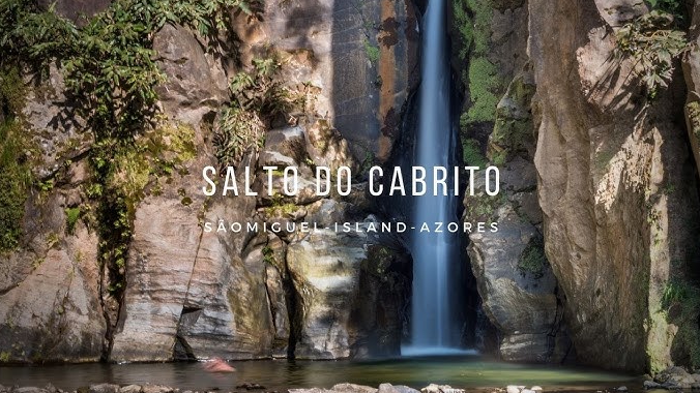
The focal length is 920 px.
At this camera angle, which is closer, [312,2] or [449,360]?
[449,360]

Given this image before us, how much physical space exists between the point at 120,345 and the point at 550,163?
26.5 ft

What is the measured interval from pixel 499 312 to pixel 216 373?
5643mm

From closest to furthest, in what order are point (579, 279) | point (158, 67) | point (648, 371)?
1. point (648, 371)
2. point (579, 279)
3. point (158, 67)

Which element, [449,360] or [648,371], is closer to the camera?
[648,371]

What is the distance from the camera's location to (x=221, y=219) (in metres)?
17.4

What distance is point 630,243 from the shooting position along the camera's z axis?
13409 millimetres

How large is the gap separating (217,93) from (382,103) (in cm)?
390

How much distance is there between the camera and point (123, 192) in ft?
56.0

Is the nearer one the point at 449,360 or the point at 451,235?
the point at 449,360

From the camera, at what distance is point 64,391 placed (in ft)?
35.4

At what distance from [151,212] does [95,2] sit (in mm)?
4752

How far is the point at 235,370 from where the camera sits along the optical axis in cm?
1435

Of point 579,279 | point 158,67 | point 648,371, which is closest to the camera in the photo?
point 648,371

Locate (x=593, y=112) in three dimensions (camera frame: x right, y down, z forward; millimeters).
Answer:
(3785, -1310, 14318)

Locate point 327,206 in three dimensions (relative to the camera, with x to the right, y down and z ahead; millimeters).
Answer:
(-458, 203, 19000)

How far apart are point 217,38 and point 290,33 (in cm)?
183

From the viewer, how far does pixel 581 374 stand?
43.3 feet

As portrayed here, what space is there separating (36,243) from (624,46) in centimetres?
1032

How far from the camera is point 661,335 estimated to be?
12.2m

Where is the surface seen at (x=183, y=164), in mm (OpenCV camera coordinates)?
(-3152, -599, 17504)

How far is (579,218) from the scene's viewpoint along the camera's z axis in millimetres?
15058

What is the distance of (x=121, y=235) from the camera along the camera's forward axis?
55.4ft
